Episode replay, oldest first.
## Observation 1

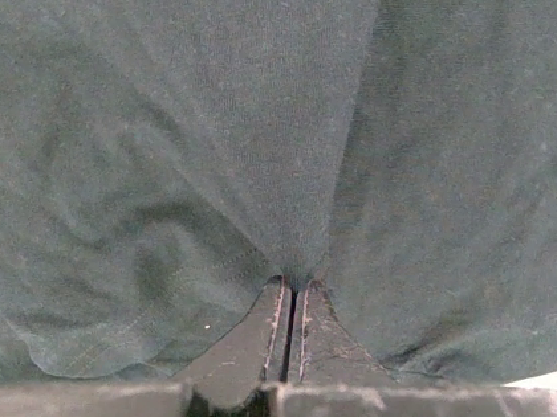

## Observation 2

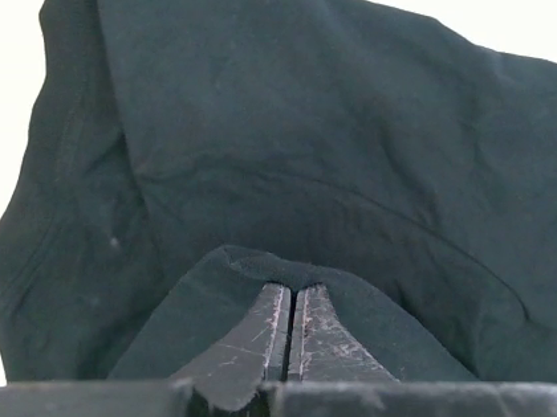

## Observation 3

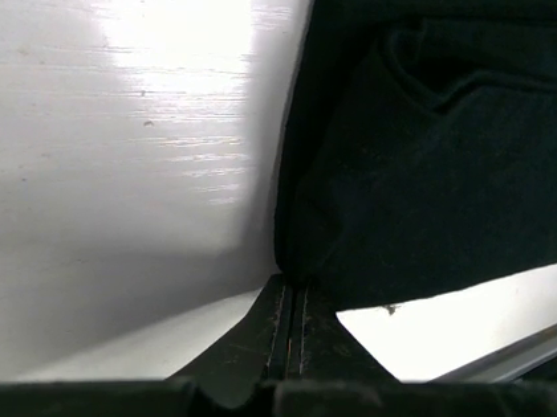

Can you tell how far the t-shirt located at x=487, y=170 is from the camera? It's about 168mm away.
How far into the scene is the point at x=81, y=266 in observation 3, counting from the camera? The depth is 119mm.
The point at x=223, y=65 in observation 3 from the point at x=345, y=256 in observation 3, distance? 72mm or so.
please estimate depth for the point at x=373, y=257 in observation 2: Close to 282mm.
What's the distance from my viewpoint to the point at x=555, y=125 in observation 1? 177mm.
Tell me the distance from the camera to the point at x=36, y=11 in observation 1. Maybe 157mm.
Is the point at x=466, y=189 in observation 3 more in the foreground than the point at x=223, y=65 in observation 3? No
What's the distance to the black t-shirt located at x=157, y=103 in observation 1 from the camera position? 168mm from the camera.
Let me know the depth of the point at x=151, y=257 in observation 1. It's about 195mm away.
